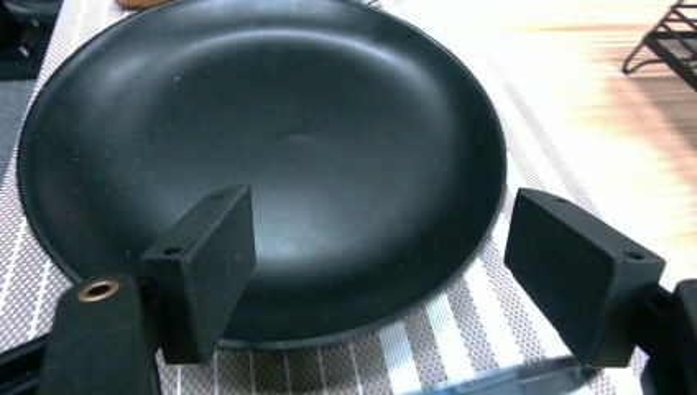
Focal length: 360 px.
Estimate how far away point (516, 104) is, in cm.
23.2
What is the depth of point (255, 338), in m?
0.116
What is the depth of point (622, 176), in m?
0.208
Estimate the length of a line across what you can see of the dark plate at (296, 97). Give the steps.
Physical size ≈ 19.8 cm
Edge pixels: (18, 173), (503, 173)
Apparent size = 503 - 18 = 485 px
